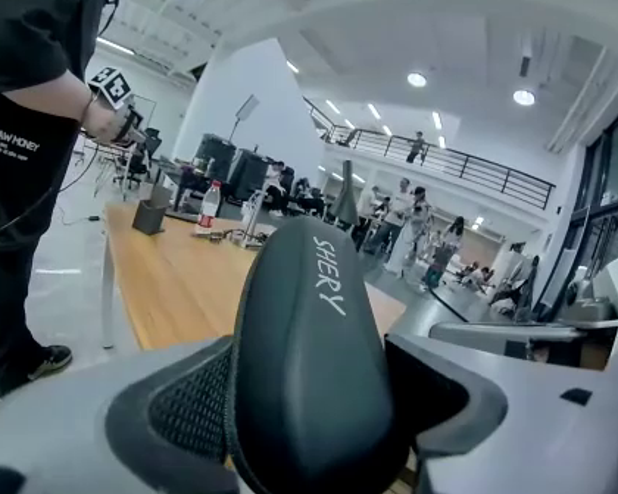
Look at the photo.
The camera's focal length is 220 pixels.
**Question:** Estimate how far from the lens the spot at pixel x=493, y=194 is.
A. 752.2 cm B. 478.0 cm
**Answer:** B.

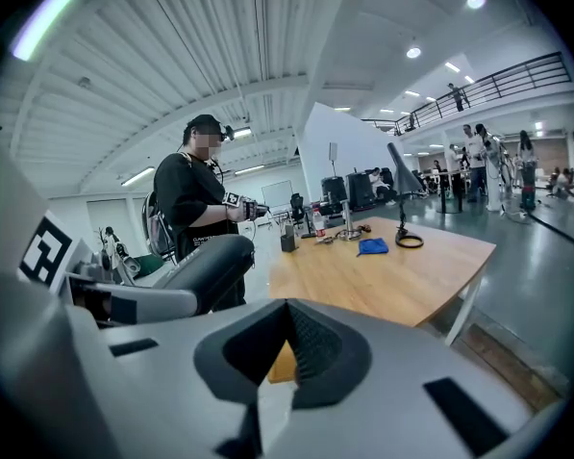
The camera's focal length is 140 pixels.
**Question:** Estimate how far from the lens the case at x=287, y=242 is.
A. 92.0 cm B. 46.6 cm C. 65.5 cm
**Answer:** A.

